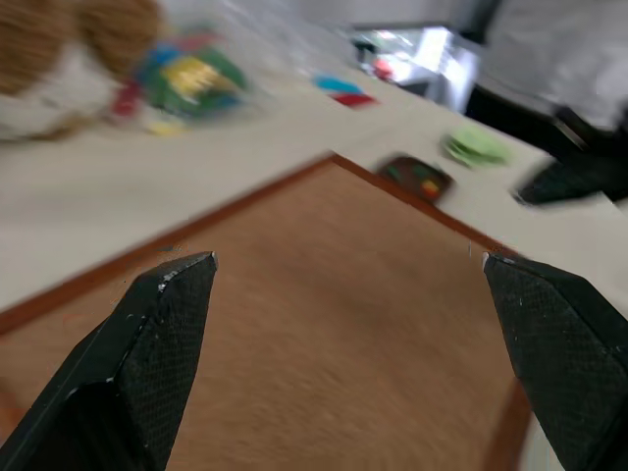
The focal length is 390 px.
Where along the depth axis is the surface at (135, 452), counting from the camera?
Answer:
approximately 6 cm
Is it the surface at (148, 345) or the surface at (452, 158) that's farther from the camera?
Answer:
the surface at (452, 158)
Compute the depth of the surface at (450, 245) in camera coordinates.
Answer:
approximately 40 cm
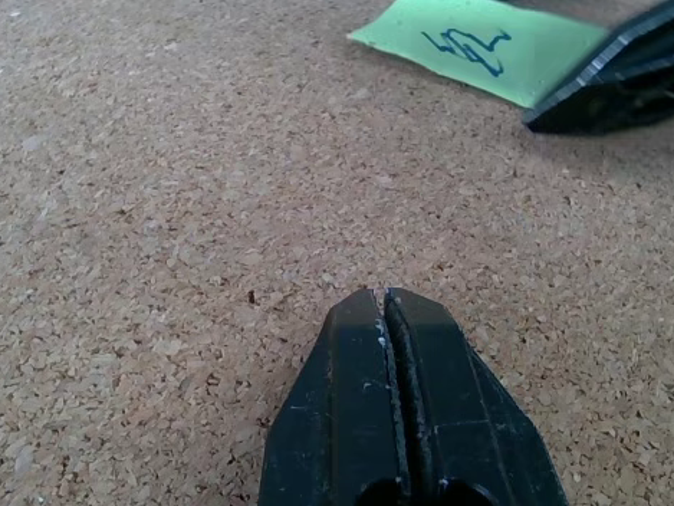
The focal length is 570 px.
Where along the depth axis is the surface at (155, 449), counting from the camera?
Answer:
approximately 9 cm
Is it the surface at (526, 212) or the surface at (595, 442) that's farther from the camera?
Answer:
the surface at (526, 212)
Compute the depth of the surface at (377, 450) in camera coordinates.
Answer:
approximately 6 cm
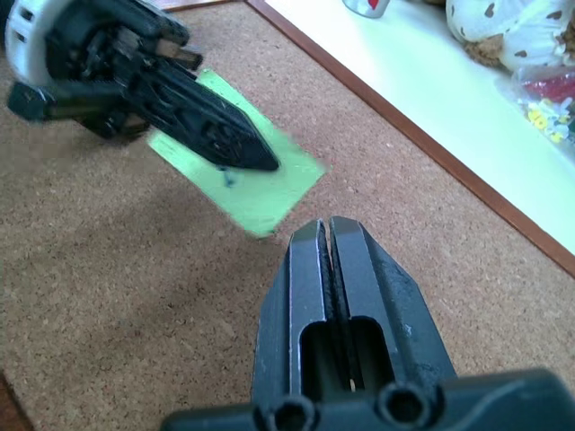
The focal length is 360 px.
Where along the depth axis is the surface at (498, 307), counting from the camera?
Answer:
approximately 20 cm
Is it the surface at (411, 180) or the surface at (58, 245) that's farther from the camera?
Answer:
the surface at (411, 180)
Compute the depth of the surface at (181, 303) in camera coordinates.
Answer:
approximately 15 cm
